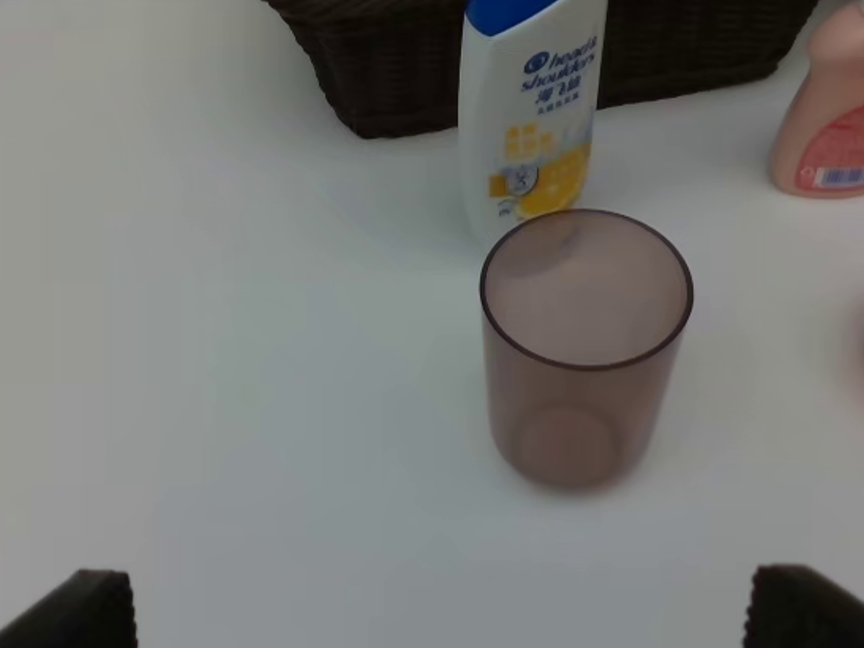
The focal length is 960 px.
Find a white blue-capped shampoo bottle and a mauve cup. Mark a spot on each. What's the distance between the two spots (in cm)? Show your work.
White blue-capped shampoo bottle: at (533, 100), depth ~ 36.7 cm
Mauve cup: at (583, 346), depth ~ 36.9 cm
Difference across the image ~ 9.6 cm
Depth difference = 36.9 - 36.7 = 0.2 cm
Straight-line distance = sqrt(difference across the image**2 + depth difference**2) = sqrt(9.6**2 + 0.2**2) = 9.6 cm
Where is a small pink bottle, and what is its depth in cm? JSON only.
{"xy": [847, 100], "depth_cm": 42.9}
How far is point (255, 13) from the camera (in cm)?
58.8
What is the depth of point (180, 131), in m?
0.529
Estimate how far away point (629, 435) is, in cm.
34.9
